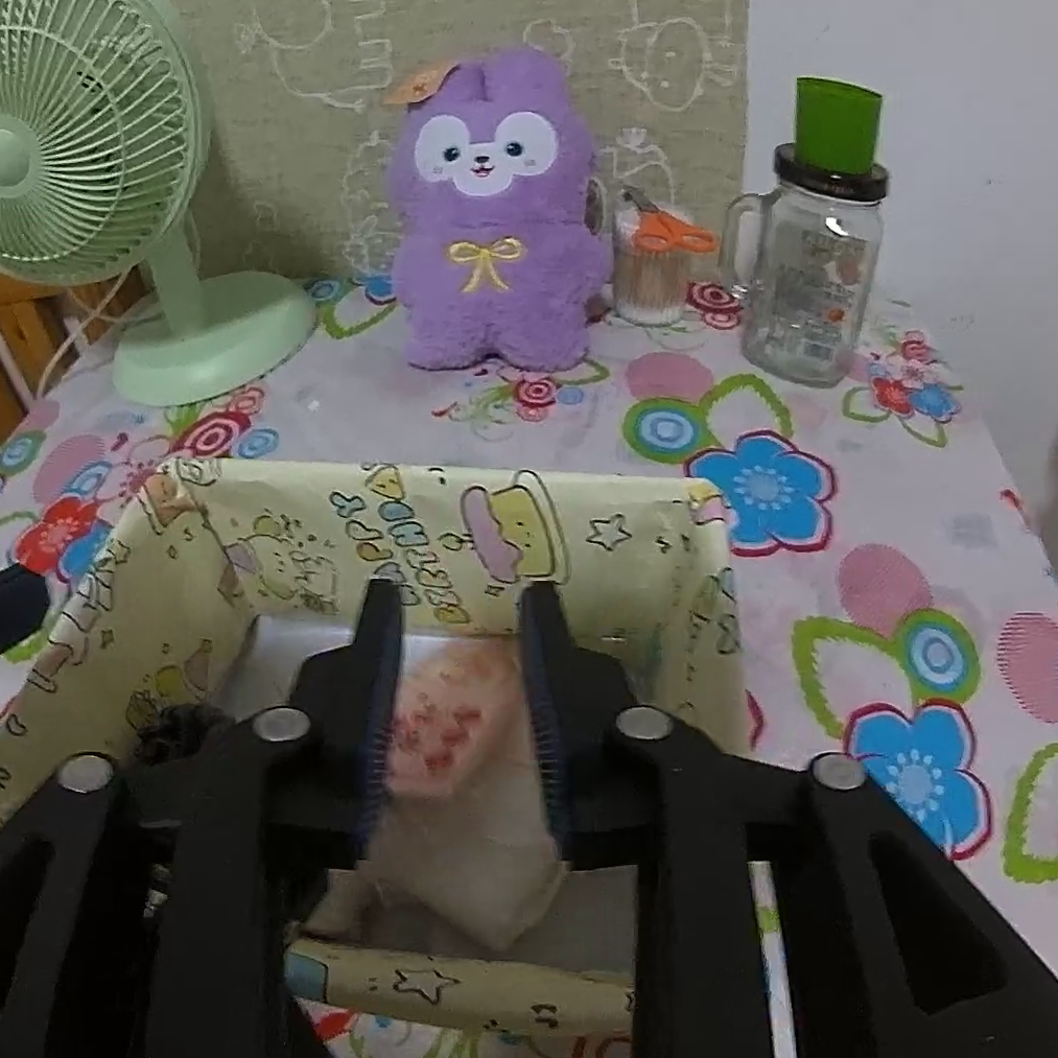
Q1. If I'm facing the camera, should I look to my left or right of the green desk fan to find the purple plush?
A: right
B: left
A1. B

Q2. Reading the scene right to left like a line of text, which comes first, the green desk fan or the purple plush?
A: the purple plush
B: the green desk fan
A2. A

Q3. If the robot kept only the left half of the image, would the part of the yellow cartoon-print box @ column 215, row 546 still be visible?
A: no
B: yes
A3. B

